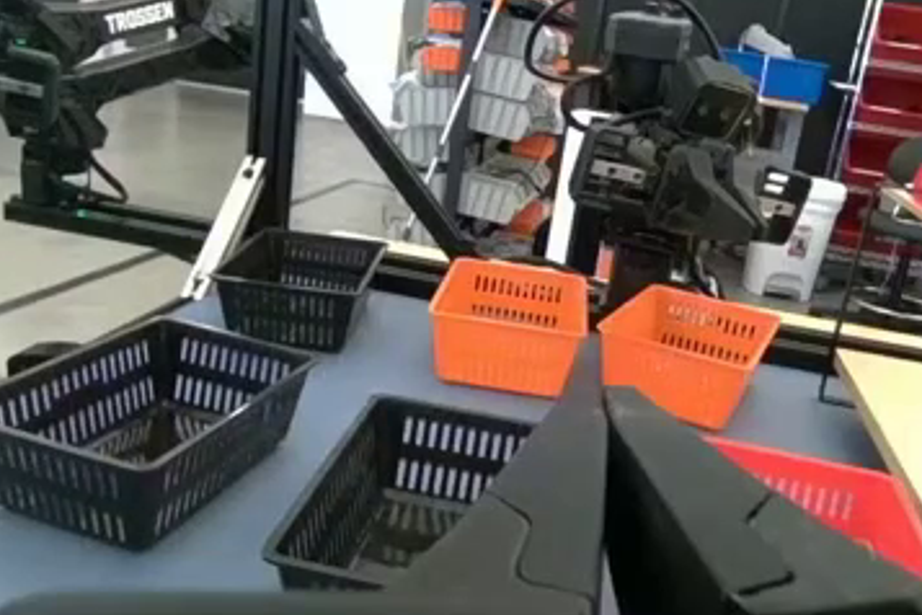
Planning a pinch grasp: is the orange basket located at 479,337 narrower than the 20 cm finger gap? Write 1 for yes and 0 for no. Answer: 1
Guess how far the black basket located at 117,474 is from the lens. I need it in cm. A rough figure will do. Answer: Depth: 37 cm.
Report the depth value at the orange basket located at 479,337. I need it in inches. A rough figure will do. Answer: The orange basket located at 479,337 sits about 23 in away.
